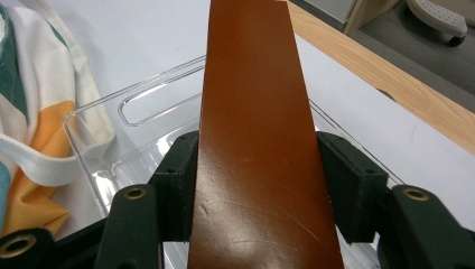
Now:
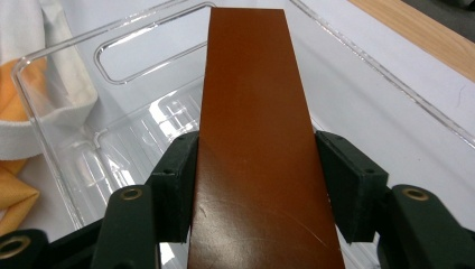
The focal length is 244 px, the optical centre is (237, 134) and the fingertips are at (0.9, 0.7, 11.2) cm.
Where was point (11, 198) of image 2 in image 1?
[49, 216]
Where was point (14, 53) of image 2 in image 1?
[52, 100]
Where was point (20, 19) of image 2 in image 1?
[57, 73]
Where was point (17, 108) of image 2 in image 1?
[55, 145]
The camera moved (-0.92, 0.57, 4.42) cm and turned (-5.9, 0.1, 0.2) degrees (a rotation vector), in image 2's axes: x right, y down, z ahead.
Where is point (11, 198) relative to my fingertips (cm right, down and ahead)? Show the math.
Match in image 1: (49, 216)
Lens distortion: small
With the camera's turn undone = (49, 216) rotated by (5.9, -0.1, -0.2) degrees = (54, 190)
Disparity in x = 54 − 11 = 43 px
Pixels from centre = 54 − 237 = -183 px
Depth = (focal length × move right − pixels from centre × move ahead) ÷ disparity = (244 × (-0.92) − (-183) × 4.42) ÷ 43 = (-224.48 − (-808.86)) ÷ 43 = 584.38 ÷ 43 = 13.6 cm
Right of the camera = (x − centre x) × depth ÷ focal length = (11 − 237) × 13.6 ÷ 244 = -12.6 cm
Down from the camera = (y − centre y) × depth ÷ focal length = (198 − 134) × 13.6 ÷ 244 = 3.6 cm
From the fingertips = (right, down, depth) − fingertips = (-12.6, 3.6, 13.6) − (0.9, 0.7, 11.2) = (-13.5, 2.9, 2.4) cm
Between the fingers? no
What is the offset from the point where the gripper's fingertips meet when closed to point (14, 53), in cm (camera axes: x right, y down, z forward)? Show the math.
Match in image 1: (52, 100)
Lens distortion: small
With the camera's turn undone = (52, 100) rotated by (5.9, -0.1, -0.2) degrees = (47, 75)
Disparity in x = 47 − 14 = 33 px
Pixels from centre = 47 − 237 = -190 px
Depth = (focal length × move right − pixels from centre × move ahead) ÷ disparity = (244 × (-0.92) − (-190) × 4.42) ÷ 33 = (-224.48 − (-839.8)) ÷ 33 = 615.32 ÷ 33 = 18.6 cm
Right of the camera = (x − centre x) × depth ÷ focal length = (14 − 237) × 18.6 ÷ 244 = -17.0 cm
Down from the camera = (y − centre y) × depth ÷ focal length = (53 − 134) × 18.6 ÷ 244 = -6.2 cm
From the fingertips = (right, down, depth) − fingertips = (-17.0, -6.2, 18.6) − (0.9, 0.7, 11.2) = (-17.9, -6.9, 7.4) cm
Between the fingers? no
